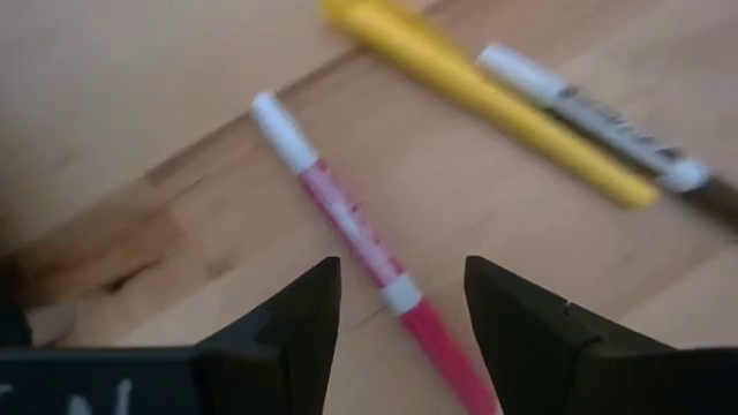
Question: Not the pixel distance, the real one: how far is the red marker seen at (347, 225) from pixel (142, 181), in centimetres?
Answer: 7.7

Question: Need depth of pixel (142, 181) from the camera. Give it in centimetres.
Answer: 13.5

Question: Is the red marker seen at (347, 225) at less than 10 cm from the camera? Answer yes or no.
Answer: no

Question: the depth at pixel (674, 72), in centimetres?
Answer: 14.4

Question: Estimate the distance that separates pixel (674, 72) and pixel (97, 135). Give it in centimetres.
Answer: 21.9

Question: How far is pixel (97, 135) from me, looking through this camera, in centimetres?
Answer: 13.4

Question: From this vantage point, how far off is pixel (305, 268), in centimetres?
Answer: 13.9

